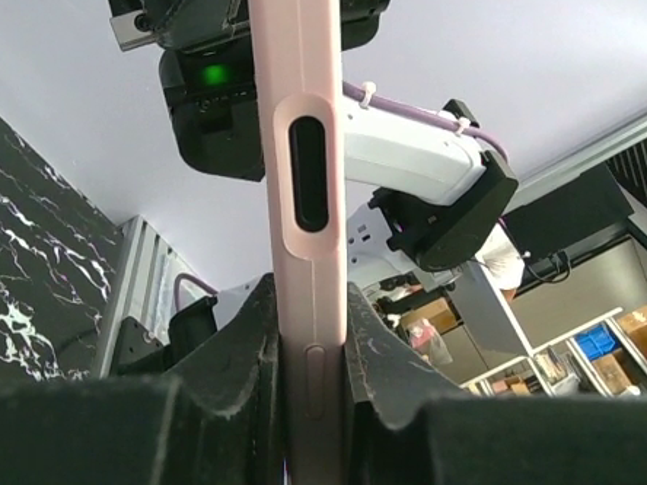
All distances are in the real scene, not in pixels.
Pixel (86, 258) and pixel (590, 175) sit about 82.1 centimeters from each other.
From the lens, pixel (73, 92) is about 72.9 centimeters away.
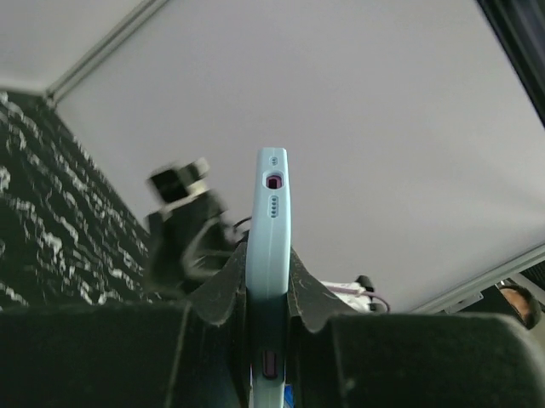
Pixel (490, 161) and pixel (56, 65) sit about 107.2 centimeters from each other.
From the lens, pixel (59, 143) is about 76.9 centimeters away.
